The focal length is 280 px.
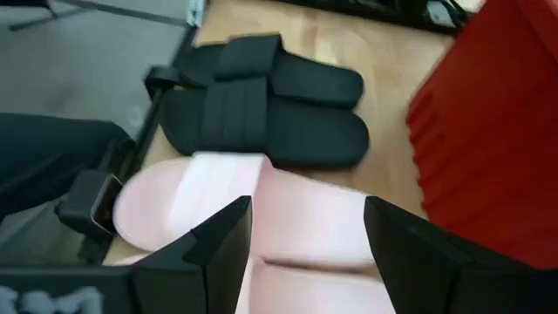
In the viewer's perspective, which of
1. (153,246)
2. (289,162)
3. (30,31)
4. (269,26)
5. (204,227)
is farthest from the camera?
(30,31)

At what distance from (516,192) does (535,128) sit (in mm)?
46

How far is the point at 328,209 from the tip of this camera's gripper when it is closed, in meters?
0.178

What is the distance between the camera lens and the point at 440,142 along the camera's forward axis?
301mm

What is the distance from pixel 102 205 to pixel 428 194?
31.9cm

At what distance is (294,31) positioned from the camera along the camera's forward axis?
466 mm

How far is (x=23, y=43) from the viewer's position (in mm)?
1483

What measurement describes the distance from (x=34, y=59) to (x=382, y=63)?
175.6 centimetres

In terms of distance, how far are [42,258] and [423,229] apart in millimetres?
1240

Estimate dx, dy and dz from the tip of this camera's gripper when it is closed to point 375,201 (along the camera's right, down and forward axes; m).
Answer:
(0.023, -0.004, -0.010)

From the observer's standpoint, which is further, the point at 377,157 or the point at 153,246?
the point at 377,157

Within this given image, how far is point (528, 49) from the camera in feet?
0.671

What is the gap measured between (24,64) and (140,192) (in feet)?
5.573

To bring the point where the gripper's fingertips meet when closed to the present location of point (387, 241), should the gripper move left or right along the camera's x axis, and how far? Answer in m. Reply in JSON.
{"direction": "right", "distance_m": 0.023}

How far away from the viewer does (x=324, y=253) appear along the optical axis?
0.837 ft

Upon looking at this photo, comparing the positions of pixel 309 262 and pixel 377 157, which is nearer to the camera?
pixel 309 262

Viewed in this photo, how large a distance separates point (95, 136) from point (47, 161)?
91mm

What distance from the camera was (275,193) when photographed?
10.94 inches

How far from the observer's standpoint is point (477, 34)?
0.261 m

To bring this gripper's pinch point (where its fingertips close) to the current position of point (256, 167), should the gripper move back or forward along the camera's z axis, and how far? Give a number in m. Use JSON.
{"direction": "forward", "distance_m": 0.150}

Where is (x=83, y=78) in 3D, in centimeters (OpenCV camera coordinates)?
(-98.4, -40.6, 141.0)

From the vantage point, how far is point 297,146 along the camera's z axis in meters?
0.316

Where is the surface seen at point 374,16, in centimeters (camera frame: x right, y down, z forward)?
(16.8, -25.6, 50.4)

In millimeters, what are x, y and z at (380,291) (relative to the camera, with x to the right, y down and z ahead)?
(89, 116, 250)

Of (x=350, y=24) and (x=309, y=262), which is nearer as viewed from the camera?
(x=309, y=262)

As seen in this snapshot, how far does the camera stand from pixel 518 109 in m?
0.208

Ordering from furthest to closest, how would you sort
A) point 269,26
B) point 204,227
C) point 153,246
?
1. point 269,26
2. point 153,246
3. point 204,227
